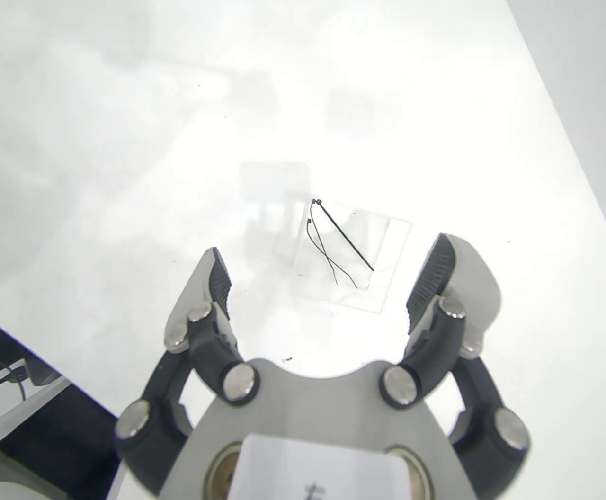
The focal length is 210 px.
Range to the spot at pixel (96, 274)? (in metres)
About 0.220 metres.
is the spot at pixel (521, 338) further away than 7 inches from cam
yep
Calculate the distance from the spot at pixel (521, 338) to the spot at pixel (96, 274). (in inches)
I'd say 19.3 inches.
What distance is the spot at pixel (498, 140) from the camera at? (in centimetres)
It's roughly 21.5 centimetres from the lens.
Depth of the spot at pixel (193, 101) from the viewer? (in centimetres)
Its depth is about 19.4 centimetres.
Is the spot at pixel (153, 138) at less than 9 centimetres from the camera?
nope
